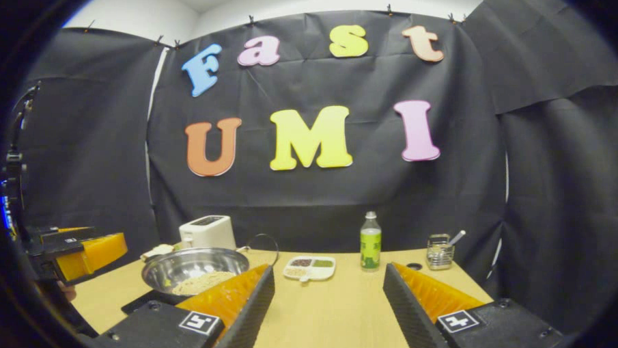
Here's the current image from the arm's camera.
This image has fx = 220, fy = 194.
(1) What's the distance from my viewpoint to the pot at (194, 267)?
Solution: about 20.0 inches
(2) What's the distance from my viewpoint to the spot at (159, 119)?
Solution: about 35.7 inches
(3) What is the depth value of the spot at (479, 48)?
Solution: about 27.4 inches
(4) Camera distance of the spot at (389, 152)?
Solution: about 34.1 inches
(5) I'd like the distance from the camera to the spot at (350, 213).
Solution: about 35.0 inches
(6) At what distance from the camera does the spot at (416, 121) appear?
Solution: about 33.0 inches
